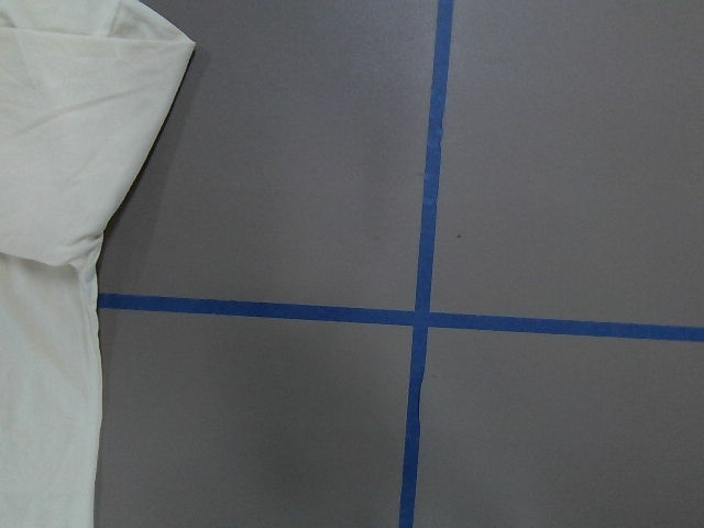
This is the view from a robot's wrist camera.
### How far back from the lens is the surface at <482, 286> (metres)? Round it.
Roughly 0.34 metres

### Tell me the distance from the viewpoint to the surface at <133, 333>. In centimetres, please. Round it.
Roughly 34 centimetres

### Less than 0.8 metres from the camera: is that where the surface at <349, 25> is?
Yes

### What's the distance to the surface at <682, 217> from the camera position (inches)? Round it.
Roughly 13 inches

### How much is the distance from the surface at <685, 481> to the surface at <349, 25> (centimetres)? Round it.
Roughly 38 centimetres

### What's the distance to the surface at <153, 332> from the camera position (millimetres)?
Roughly 336 millimetres

